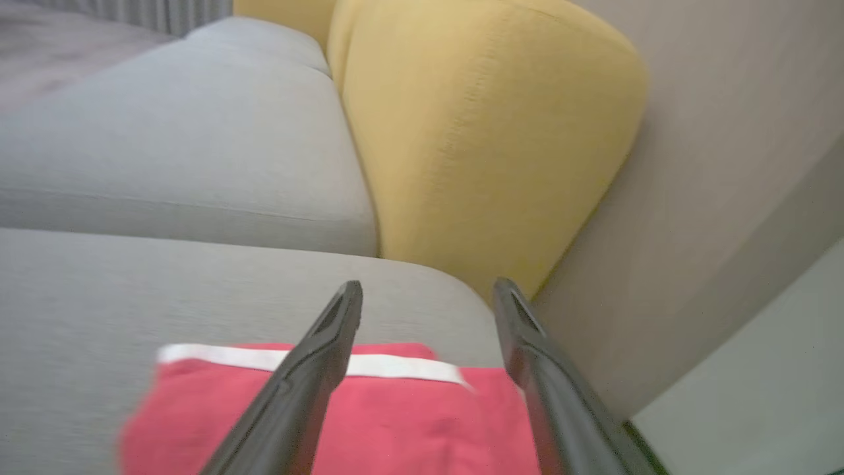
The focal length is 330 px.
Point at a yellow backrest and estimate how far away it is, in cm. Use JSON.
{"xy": [493, 86], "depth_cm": 36.5}
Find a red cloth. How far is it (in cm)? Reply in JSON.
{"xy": [405, 426], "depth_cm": 19.8}
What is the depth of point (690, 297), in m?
0.425
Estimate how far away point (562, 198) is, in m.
0.488
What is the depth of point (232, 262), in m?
0.291
